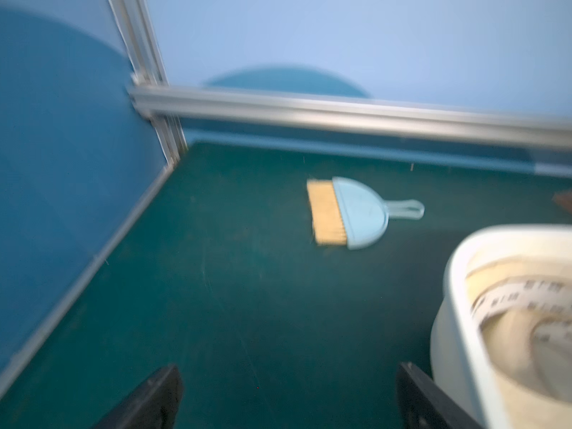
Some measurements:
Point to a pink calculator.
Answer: no pink calculator in this image
How far back from the lens is the spot at column 558, row 140? Roughly is fine.
Answer: 35 centimetres
Point to a brush.
Answer: column 351, row 211
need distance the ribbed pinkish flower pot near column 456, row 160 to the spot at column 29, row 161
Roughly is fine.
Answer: ribbed pinkish flower pot not visible
